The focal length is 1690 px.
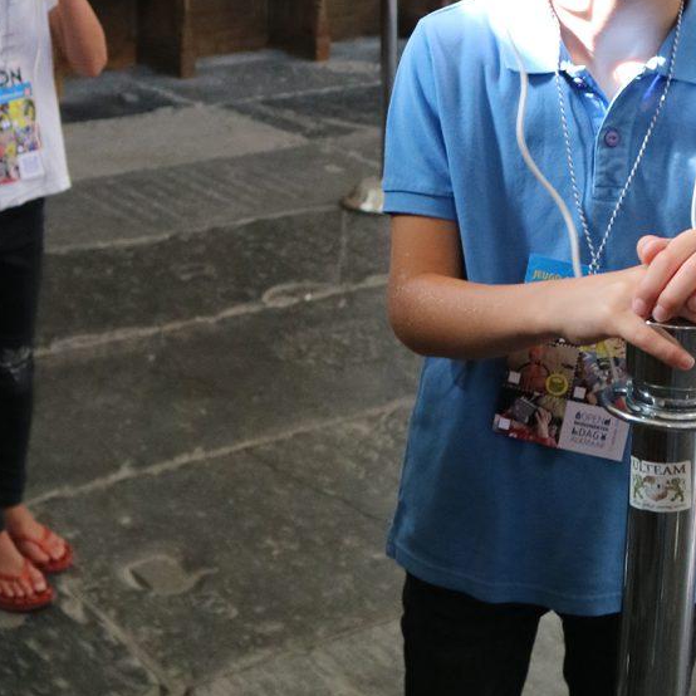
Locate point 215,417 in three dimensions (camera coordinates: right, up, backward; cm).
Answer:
(-32, -17, -408)

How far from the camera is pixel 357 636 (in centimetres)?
308

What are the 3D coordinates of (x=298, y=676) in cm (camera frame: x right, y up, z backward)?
(-9, -57, -294)

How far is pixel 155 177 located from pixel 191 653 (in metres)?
3.50

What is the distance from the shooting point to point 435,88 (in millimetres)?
1569

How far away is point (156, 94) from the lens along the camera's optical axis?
25.4 ft

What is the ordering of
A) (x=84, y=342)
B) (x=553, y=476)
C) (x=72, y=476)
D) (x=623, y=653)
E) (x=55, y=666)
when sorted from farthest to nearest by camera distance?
(x=84, y=342) → (x=72, y=476) → (x=55, y=666) → (x=553, y=476) → (x=623, y=653)

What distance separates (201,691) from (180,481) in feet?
2.93

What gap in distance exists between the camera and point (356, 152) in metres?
6.68

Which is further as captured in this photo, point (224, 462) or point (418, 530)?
point (224, 462)

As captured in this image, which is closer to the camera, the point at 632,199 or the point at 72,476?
the point at 632,199

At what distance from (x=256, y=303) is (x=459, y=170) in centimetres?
337

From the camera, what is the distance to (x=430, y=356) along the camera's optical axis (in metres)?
1.63

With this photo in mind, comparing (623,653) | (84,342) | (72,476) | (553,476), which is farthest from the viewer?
(84,342)

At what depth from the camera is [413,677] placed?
174 centimetres

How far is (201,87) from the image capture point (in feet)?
26.0

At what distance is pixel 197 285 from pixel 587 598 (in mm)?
3493

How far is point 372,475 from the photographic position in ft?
12.4

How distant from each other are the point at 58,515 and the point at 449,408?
203cm

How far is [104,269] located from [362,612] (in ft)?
7.47

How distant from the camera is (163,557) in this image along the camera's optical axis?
337 cm

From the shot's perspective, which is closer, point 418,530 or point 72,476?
point 418,530

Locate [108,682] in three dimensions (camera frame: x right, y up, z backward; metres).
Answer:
(-0.41, -0.57, -2.90)
